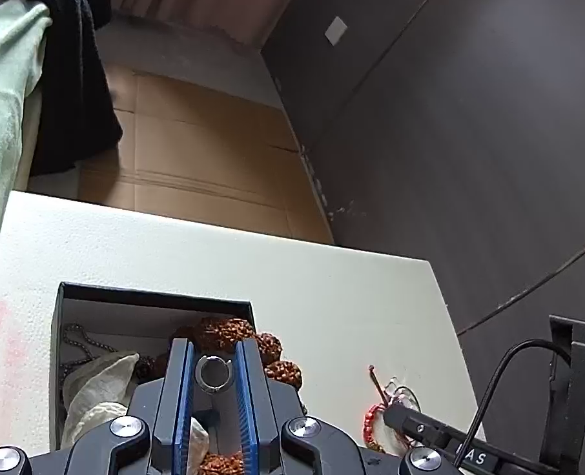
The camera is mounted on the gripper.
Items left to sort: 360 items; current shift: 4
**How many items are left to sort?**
There are 360 items left to sort.

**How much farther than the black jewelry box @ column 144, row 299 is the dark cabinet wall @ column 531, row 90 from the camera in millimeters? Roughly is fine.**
481

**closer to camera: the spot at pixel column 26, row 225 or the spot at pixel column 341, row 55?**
spot at pixel column 26, row 225

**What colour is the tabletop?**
The tabletop is white.

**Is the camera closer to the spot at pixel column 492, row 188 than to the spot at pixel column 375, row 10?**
yes

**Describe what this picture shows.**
A robot gripper is positioned over an open box of small items on a table, with a dark panel and some brown sheeting on the floor behind it.

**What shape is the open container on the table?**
Rectangular, like a box

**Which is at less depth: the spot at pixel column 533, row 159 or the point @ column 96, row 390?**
point @ column 96, row 390

